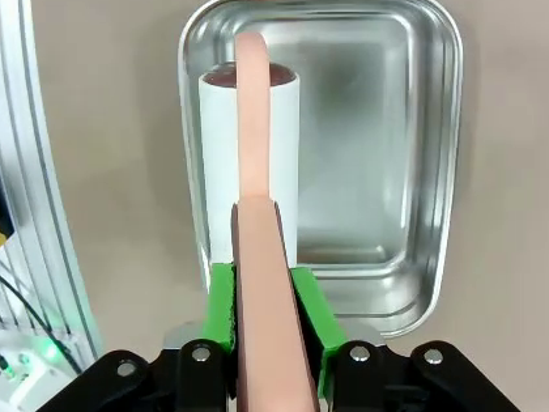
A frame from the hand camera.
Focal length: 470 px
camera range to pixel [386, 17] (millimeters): 239
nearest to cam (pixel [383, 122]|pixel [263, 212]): pixel [263, 212]
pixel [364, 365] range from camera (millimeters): 103
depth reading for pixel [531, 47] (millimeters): 233
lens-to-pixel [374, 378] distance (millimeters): 98
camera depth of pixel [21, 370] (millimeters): 568
